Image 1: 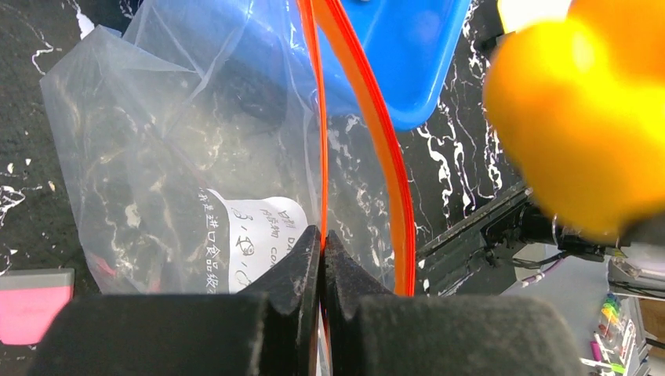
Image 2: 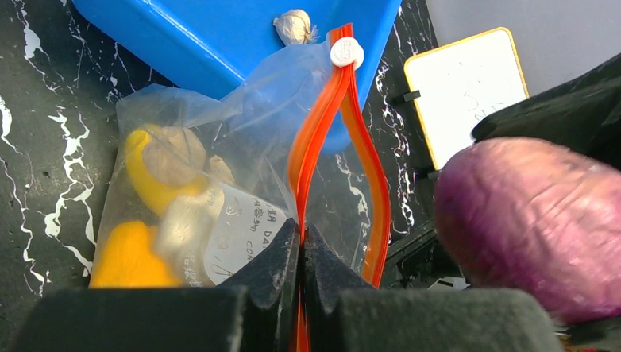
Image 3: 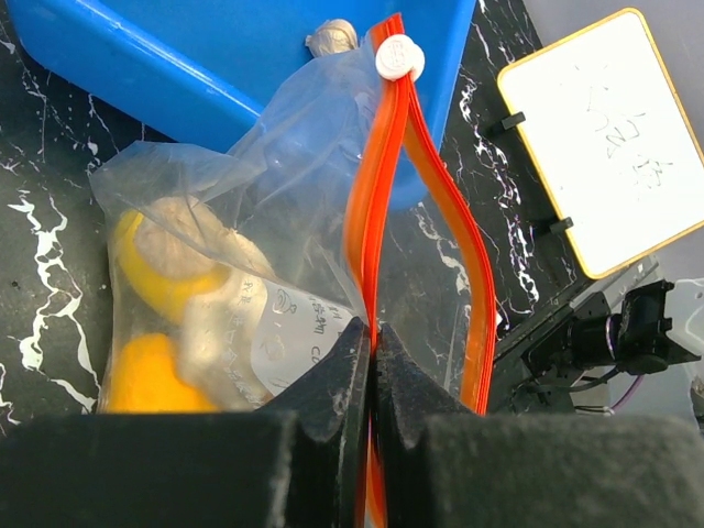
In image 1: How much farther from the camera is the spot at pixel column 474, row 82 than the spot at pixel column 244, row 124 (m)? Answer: 0.168 metres
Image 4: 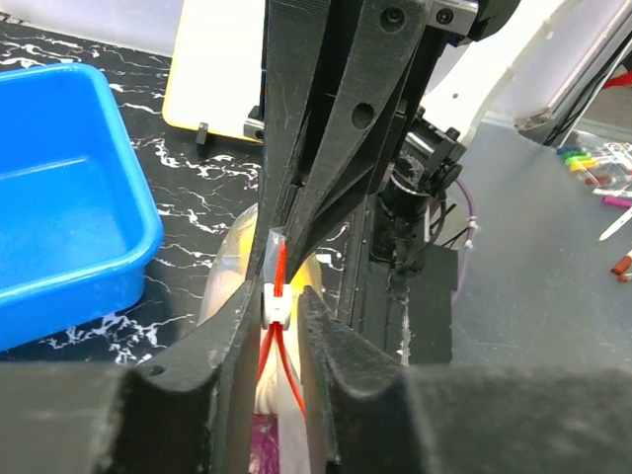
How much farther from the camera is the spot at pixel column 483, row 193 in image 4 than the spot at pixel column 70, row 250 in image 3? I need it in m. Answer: 0.329 metres
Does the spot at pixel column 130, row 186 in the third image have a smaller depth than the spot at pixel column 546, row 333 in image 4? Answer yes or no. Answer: yes
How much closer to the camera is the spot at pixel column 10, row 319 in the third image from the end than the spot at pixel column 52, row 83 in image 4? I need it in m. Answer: 0.216 metres
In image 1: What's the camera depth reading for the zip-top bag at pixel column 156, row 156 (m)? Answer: 0.302 metres
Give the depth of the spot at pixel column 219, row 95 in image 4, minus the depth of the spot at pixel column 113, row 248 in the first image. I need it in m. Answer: 0.309 metres
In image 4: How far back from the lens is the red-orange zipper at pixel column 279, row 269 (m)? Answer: 0.159 metres
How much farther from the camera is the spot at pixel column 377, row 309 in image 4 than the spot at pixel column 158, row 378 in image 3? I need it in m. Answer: 0.227 metres
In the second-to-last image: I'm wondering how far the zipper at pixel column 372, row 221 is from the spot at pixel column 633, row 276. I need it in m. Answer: 0.720 metres
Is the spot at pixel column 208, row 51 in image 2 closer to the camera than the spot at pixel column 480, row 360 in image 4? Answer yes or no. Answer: yes
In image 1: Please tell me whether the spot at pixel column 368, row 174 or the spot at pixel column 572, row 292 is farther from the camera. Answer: the spot at pixel column 572, row 292
